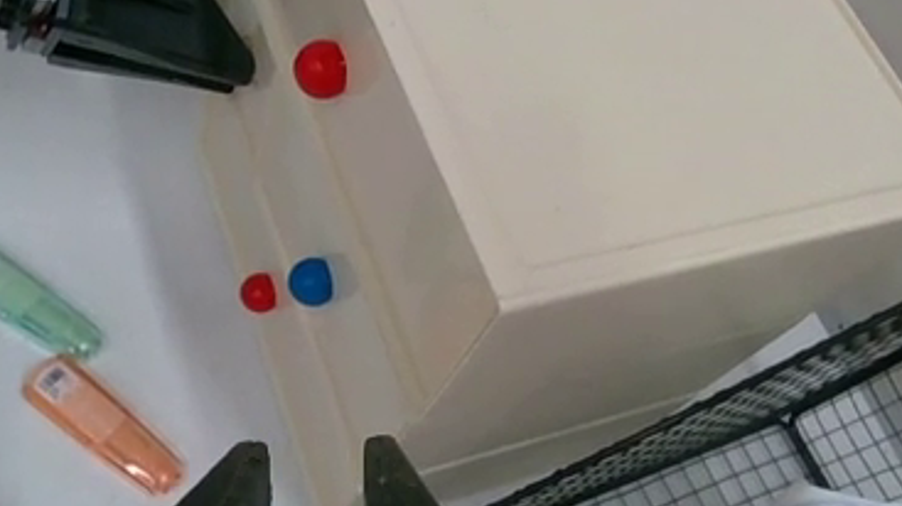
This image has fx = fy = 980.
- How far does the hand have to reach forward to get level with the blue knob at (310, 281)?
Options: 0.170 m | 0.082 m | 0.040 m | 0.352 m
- 0.170 m
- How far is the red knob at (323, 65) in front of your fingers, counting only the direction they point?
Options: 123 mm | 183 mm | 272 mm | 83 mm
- 183 mm
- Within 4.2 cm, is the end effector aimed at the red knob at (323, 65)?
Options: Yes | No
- No
